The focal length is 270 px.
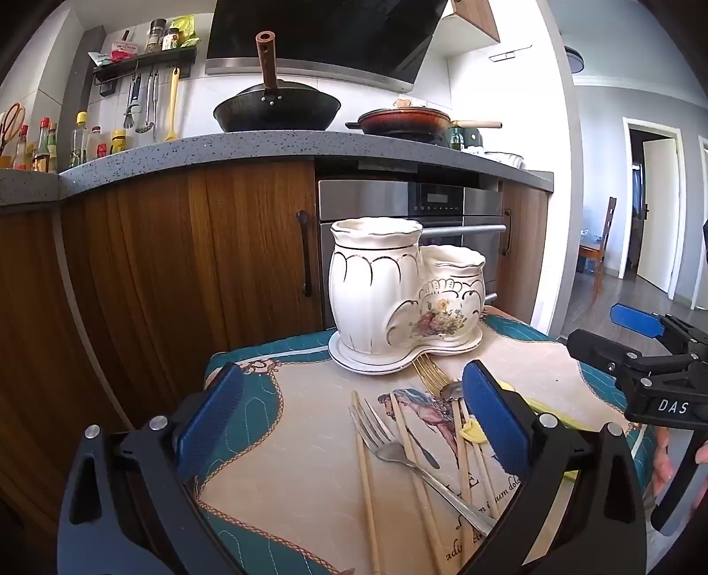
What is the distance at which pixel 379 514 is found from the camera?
0.132m

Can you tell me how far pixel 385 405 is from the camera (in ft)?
0.767

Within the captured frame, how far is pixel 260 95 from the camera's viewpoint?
0.477m

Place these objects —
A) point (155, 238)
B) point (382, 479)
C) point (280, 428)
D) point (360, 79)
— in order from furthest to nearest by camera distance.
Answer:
1. point (360, 79)
2. point (155, 238)
3. point (280, 428)
4. point (382, 479)

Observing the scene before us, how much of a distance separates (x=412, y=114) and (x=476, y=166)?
0.279 metres

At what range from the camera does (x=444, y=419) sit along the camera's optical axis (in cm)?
21.2

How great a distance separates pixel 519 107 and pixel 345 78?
2.600 feet

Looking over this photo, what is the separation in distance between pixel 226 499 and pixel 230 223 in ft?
1.239

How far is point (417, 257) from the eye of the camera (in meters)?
0.236

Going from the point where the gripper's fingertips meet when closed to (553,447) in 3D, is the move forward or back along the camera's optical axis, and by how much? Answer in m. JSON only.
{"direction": "back", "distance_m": 0.082}

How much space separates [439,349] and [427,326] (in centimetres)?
3.7

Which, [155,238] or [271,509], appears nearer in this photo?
[271,509]

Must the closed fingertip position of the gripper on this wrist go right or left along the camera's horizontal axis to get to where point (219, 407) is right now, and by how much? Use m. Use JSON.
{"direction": "left", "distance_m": 0.047}

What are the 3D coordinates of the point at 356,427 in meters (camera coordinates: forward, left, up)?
(0.209, -0.006, -0.116)

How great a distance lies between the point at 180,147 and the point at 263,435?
38.1cm

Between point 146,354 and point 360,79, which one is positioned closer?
point 146,354

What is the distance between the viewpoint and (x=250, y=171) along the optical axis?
38.4 centimetres

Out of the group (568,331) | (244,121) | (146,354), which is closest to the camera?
(146,354)

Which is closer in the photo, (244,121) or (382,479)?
(382,479)

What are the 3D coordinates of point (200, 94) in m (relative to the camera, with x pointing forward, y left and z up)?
(0.674, 0.535, 0.699)

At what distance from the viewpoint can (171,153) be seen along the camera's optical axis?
291 mm

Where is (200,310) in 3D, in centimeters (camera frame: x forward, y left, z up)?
(41.0, 25.3, -3.5)

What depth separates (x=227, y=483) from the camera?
0.146 metres

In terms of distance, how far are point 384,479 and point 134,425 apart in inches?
21.76

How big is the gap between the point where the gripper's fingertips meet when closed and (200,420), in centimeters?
7.7

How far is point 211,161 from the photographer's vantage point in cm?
32.7

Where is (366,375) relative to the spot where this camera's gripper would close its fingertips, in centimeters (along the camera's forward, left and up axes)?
(14.5, -1.7, -5.5)
